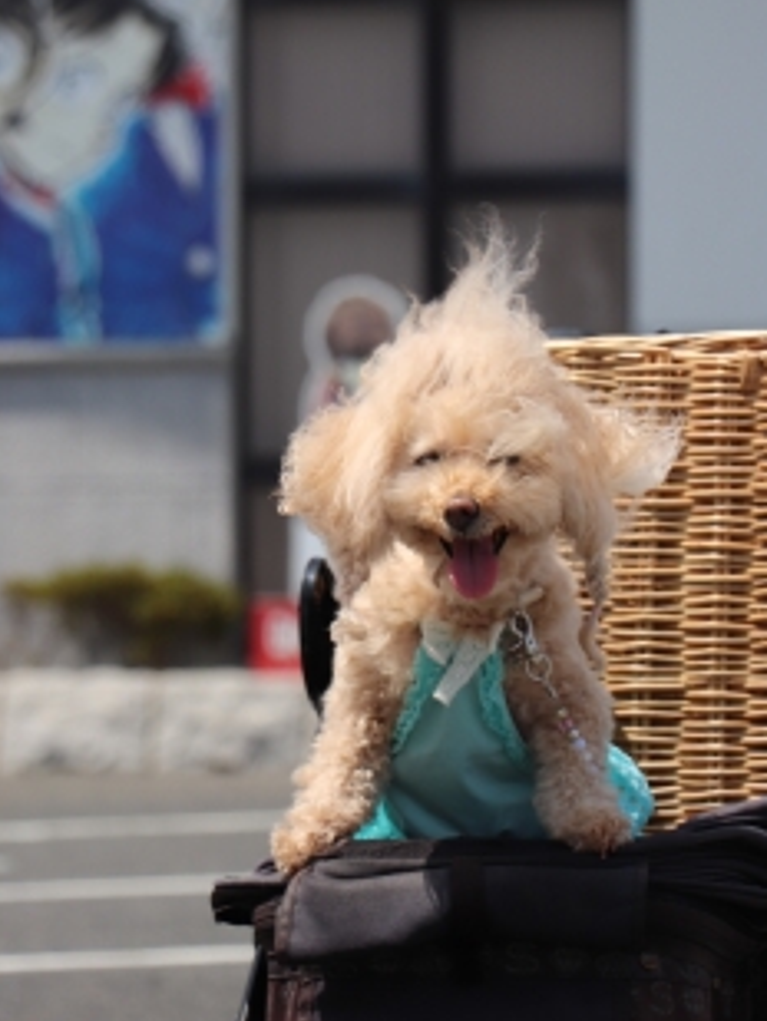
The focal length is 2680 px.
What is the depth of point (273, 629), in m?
13.17
